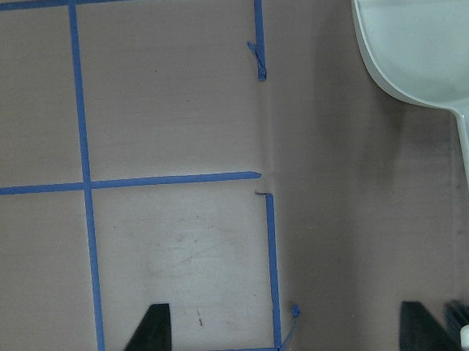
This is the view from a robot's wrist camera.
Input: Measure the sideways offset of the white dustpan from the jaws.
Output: Laterally, the white dustpan lies away from the gripper tips by 21.4 centimetres right.
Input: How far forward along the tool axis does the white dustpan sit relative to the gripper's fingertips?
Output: To be level with the white dustpan, the gripper must still advance 34.5 centimetres.
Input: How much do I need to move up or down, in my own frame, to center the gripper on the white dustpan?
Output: Viewed through the wrist-mounted camera, the white dustpan is displaced vertically from the gripper's boresight by 19.2 centimetres up.
